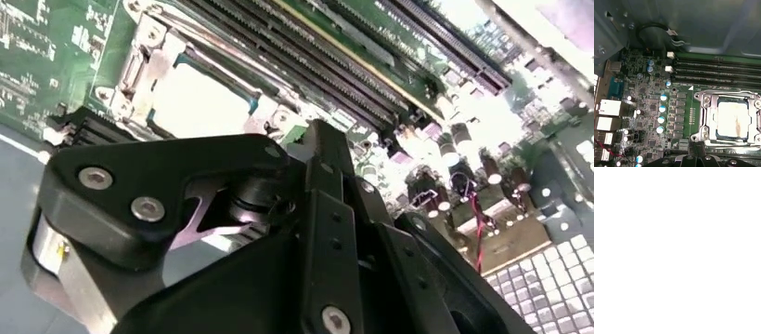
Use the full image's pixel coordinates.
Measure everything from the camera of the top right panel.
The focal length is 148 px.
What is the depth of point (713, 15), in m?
0.144
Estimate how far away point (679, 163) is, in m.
0.106
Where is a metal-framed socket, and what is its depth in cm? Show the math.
Position in the image: (704, 122)
Opposite edges: (729, 147), (730, 92)
Size in the image = √((730 - 729)² + (147 - 92)²) = 55 px
Physical size ≈ 7.3 cm
Depth = focal length × physical size / size in the image = 148 × 7.3 / 55 = 19.6 cm
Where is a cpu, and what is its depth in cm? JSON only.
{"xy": [732, 119], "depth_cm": 19.2}
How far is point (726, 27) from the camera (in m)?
0.161
